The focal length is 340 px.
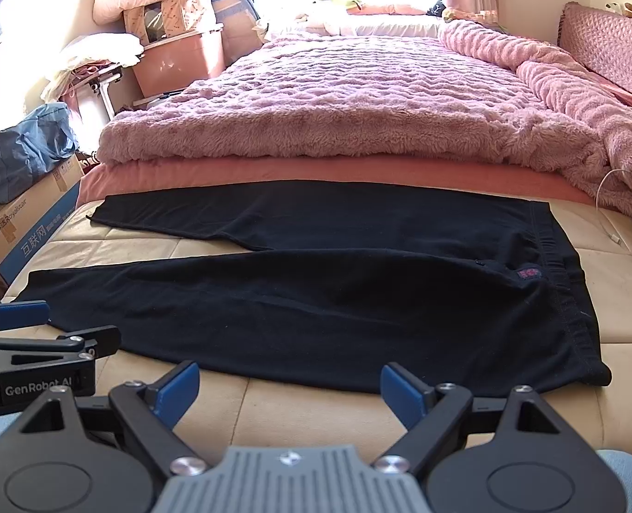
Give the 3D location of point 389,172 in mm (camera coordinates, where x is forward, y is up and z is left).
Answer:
(625, 158, -138)

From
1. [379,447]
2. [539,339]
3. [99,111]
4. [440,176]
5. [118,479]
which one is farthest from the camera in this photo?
[99,111]

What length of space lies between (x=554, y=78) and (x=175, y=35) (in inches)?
74.07

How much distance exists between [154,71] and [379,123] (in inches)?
72.47

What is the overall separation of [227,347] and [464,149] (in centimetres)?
55.3

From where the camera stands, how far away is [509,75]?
1.131 meters

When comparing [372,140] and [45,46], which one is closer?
[372,140]

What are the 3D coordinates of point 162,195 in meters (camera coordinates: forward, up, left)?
(0.674, 0.135, 0.321)

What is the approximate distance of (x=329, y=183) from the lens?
62.0 centimetres

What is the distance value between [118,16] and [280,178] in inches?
74.79

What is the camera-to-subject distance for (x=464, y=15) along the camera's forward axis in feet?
5.446

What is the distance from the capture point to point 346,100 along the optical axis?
66.3cm

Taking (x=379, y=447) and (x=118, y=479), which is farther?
(x=379, y=447)

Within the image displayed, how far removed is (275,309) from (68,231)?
1.907ft

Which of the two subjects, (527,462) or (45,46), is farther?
(45,46)

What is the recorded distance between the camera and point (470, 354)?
331mm

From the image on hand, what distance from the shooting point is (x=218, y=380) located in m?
0.344

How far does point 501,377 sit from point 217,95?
1.099 m

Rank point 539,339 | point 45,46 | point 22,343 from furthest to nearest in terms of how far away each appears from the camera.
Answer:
point 45,46 → point 539,339 → point 22,343

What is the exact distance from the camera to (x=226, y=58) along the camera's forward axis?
2043 mm

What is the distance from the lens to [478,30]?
130.7 centimetres

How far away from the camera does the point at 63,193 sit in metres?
1.219

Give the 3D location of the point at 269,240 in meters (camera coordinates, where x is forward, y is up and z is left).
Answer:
(0.502, 0.023, 0.068)
